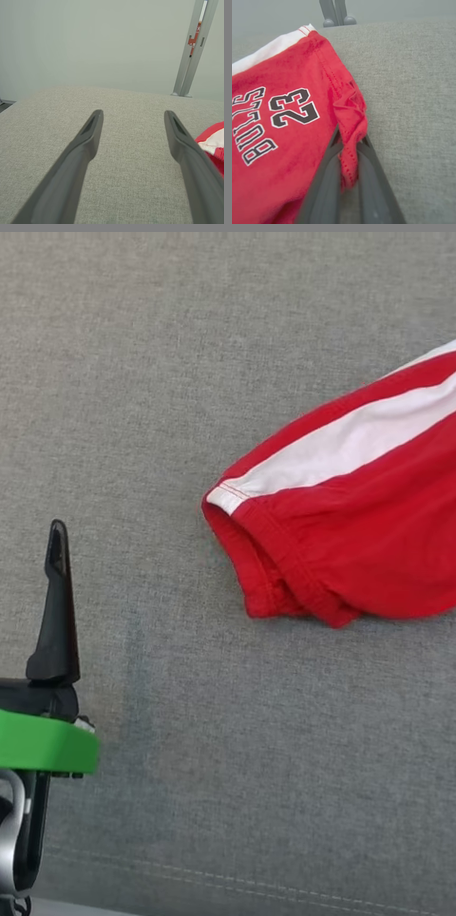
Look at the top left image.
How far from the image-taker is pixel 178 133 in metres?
0.081

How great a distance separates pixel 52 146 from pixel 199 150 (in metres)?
0.235

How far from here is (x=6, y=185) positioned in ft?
0.680

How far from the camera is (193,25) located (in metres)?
0.542

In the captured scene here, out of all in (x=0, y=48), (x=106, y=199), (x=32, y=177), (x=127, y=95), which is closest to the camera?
(x=106, y=199)

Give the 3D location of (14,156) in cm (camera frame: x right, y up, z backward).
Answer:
(-14.6, -6.7, -24.4)

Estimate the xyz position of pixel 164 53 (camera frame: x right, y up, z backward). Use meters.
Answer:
(0.226, 0.250, -0.621)

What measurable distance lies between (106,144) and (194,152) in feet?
0.637

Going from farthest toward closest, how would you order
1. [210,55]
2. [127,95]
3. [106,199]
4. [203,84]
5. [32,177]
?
[203,84], [210,55], [127,95], [32,177], [106,199]

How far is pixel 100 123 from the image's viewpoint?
96 mm

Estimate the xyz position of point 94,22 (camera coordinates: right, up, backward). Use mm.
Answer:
(-71, 365, -611)

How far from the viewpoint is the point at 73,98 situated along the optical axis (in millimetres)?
390

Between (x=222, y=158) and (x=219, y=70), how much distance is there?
60.7 cm

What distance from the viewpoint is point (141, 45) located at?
621 mm

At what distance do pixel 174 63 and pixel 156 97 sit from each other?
331mm

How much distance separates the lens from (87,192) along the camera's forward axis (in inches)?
7.60

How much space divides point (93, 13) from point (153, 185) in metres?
0.644

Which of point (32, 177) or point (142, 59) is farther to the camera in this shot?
point (142, 59)

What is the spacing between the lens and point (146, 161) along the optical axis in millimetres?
226

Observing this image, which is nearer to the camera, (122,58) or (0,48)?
(122,58)

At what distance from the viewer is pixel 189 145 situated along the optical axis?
0.073 m

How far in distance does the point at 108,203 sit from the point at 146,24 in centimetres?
61.9

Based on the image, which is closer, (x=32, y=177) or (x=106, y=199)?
(x=106, y=199)
